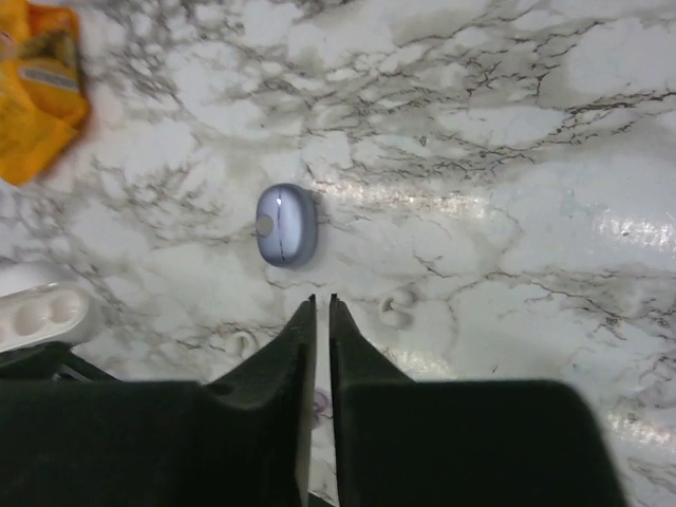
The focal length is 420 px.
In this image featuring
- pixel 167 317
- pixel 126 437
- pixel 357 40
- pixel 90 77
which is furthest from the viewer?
pixel 90 77

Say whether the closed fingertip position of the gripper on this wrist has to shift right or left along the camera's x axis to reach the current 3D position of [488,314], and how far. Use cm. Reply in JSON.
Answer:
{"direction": "right", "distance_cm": 9.9}

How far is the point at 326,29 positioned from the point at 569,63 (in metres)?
0.176

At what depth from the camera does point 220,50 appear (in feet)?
1.209

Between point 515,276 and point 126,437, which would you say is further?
point 515,276

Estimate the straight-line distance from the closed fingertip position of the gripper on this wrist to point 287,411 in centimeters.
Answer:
8.8

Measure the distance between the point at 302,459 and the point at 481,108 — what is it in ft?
0.824

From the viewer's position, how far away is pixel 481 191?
26.5 centimetres

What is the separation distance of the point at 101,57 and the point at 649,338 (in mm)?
549

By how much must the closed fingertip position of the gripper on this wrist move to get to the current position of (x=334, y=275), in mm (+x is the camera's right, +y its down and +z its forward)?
(1, -5, 163)

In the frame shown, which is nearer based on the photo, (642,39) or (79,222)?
(642,39)

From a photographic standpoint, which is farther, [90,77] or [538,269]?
[90,77]

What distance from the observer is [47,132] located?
1.404ft

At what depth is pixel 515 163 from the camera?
256 millimetres

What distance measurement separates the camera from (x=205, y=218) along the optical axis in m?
0.373

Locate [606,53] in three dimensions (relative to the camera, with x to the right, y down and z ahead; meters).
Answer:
(0.152, -0.116, 0.235)

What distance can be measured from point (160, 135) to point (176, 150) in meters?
0.030

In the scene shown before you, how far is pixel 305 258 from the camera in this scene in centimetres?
31.1

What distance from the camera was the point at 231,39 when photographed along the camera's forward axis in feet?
1.191

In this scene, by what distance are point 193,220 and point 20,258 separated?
303 millimetres

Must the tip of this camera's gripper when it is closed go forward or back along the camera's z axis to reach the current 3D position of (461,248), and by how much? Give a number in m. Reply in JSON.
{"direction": "forward", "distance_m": 0.121}

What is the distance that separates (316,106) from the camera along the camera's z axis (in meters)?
0.322

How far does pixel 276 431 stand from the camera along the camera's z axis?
0.050 m

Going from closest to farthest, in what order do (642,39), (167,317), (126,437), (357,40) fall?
(126,437), (642,39), (357,40), (167,317)

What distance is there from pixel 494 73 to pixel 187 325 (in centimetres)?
32.2

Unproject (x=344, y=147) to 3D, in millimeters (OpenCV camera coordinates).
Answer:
(3, -81, 310)

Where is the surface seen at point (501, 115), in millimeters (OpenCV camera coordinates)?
(101, -88, 261)
